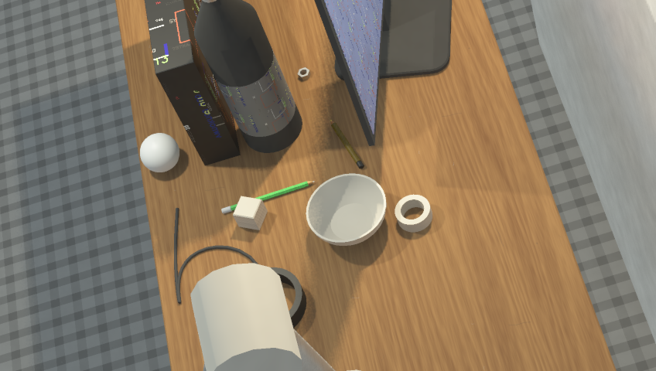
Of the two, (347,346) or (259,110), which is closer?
(347,346)

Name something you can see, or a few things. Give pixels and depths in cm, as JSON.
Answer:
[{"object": "ball", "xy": [159, 152], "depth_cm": 208.3}]

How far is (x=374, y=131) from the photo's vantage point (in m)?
1.959

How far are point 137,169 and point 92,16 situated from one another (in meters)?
0.495

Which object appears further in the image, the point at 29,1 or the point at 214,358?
the point at 29,1

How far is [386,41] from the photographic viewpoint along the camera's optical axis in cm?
215.1

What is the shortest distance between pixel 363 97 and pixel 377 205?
0.164 meters

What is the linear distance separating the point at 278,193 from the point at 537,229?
14.52 inches

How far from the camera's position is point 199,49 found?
6.645 ft

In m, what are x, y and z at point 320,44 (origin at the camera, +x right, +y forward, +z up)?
(-0.011, 2.192, 0.211)

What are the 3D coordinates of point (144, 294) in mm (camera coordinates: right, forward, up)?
(-374, 2993, -223)

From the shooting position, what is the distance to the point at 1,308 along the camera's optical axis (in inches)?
120.52

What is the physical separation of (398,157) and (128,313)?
1104 millimetres

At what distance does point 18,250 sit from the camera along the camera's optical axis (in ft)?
10.291

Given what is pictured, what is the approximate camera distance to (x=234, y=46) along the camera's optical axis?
1912 millimetres

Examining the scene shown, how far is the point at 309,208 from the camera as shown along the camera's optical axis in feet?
6.505

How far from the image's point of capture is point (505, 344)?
6.027 ft
